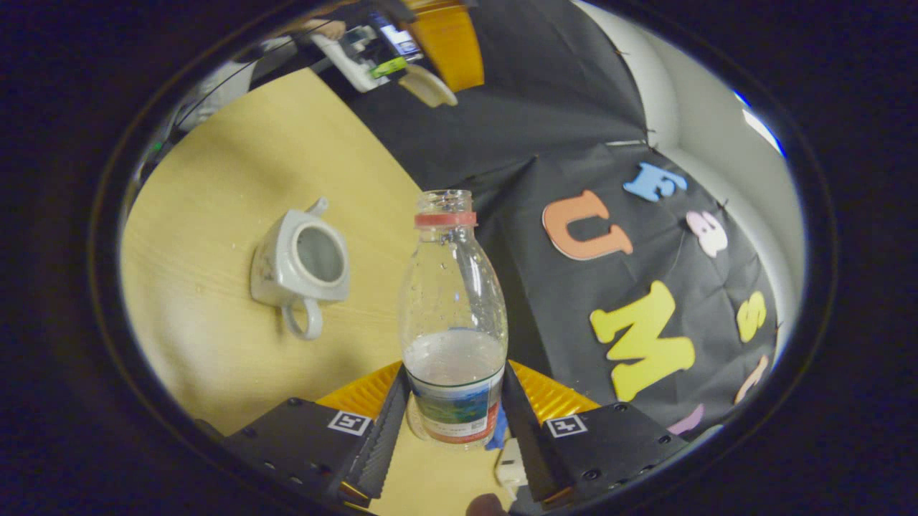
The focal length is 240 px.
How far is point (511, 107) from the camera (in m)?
0.79
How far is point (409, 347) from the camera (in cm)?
10.8
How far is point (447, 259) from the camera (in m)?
0.10
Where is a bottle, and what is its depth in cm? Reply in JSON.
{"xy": [450, 303], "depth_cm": 10.3}
